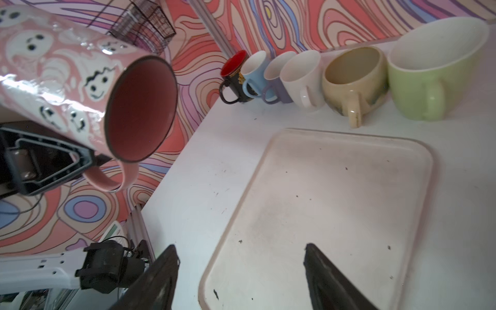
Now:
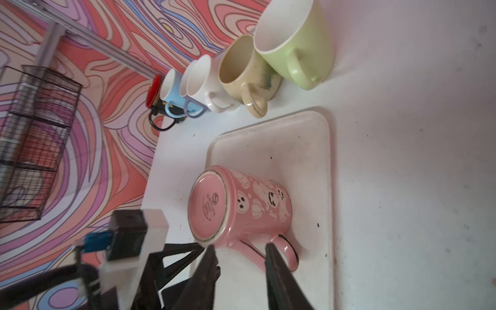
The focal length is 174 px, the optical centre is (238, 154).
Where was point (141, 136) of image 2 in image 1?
[196, 100]
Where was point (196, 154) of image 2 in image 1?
[253, 136]
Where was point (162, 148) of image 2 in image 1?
[214, 119]
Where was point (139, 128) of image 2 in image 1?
[197, 92]
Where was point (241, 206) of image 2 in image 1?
moved
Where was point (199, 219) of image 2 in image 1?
moved
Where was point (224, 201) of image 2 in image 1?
moved
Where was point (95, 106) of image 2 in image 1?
[171, 56]
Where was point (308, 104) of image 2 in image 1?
[407, 134]
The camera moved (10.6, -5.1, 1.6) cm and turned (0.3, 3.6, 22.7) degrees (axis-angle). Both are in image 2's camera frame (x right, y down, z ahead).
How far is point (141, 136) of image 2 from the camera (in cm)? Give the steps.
Match in image 1: (196, 100)
Lens distortion: small
With the camera's turn undone = (196, 100) rotated by (-0.3, -3.6, -22.7) degrees = (167, 123)
Disparity in x = 167 − 141 = 26 px
Pixels from centre = 167 − 238 = -71 px
Depth = (focal length × move right − pixels from centre × move ahead) ÷ disparity = (174 × 10.6 − (-71) × 1.6) ÷ 26 = (1844.4 − (-113.6)) ÷ 26 = 1958 ÷ 26 = 75.3 cm
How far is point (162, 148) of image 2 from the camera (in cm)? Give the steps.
Match in image 1: (214, 119)
Lens distortion: small
With the camera's turn undone = (214, 119) rotated by (-0.3, -3.6, -22.7) degrees = (191, 134)
Disparity in x = 191 − 162 = 29 px
Pixels from centre = 191 − 238 = -47 px
Depth = (focal length × move right − pixels from centre × move ahead) ÷ disparity = (174 × 10.6 − (-47) × 1.6) ÷ 29 = (1844.4 − (-75.2)) ÷ 29 = 1919.6 ÷ 29 = 66.2 cm
